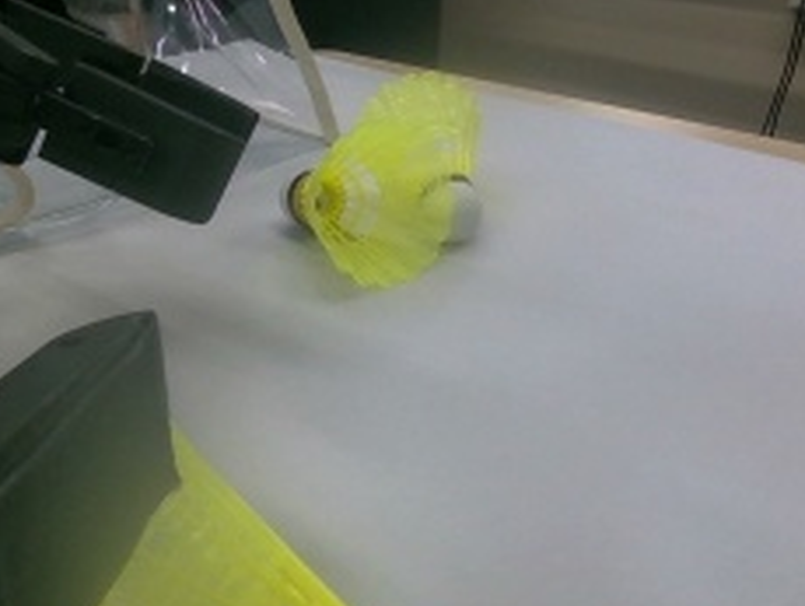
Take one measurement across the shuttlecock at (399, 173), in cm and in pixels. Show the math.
Actual size ≈ 6.6 cm
Edge pixels: (354, 128), (465, 239)
Size in pixels = √((465 − 354)² + (239 − 128)²) = 157 px
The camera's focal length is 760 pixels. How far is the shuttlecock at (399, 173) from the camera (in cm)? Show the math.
Distance from the camera = focal length × actual size / size in pixels = 760 × 6.6 / 157 = 31.9 cm
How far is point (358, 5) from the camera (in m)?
1.218
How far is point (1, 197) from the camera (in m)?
0.343
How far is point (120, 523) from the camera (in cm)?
7.6
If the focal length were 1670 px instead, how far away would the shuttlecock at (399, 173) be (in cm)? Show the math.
Distance from the camera = focal length × actual size / size in pixels = 1670 × 6.6 / 157 = 70.2 cm
